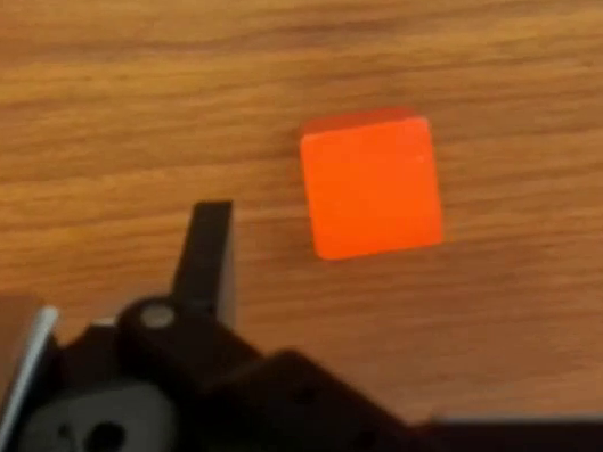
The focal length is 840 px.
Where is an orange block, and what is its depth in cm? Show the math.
Position in the image: (371, 179)
Endpoints: (305, 192), (435, 173)
Size in the image = sqrt((435 - 305)^2 + (192 - 173)^2) = 131 px
Real size: about 3.0 cm
Distance = focal length * real size / size in the image = 840 * 3.0 / 131 = 19.2 cm
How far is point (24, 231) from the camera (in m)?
0.219
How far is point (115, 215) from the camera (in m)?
0.218
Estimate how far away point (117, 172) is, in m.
0.217
